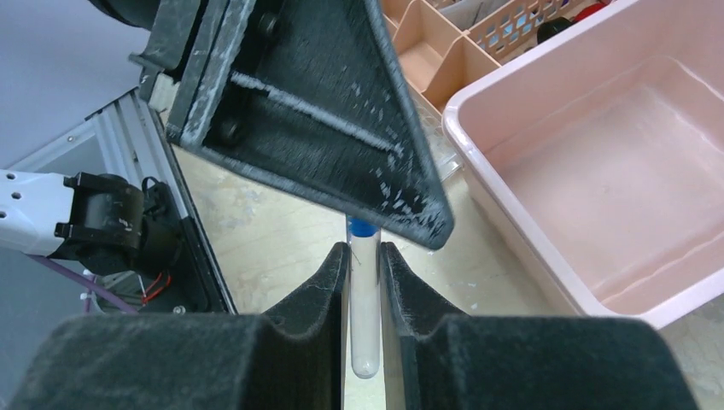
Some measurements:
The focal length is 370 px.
- Euclidean distance the tube at [364, 312] to the surface at [467, 229]: 29.6 centimetres
- the surface at [280, 231] distance from viewpoint: 45.4 centimetres
- the tube at [364, 312] depth (from camera): 13.3 centimetres
- z offset the surface at [467, 229] from the surface at [458, 106]: 11.1 centimetres
- spatial distance the surface at [581, 229] to the surface at [458, 106]: 19.8 centimetres
- the surface at [581, 229] depth: 38.0 centimetres
- distance from camera to the surface at [476, 271]: 39.1 centimetres
- distance from camera to the surface at [373, 90]: 10.7 centimetres
